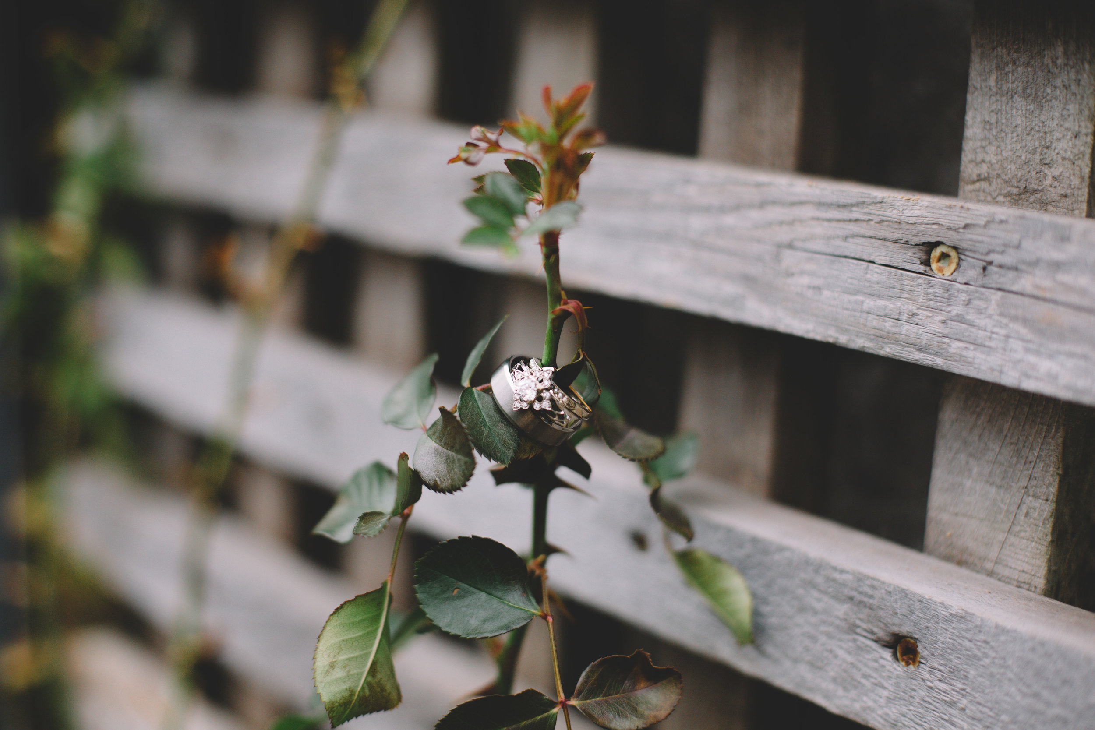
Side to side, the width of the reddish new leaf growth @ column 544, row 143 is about 3.4 cm.
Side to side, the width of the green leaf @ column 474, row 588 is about 2.3 cm.
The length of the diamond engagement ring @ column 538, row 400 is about 2.3 cm.
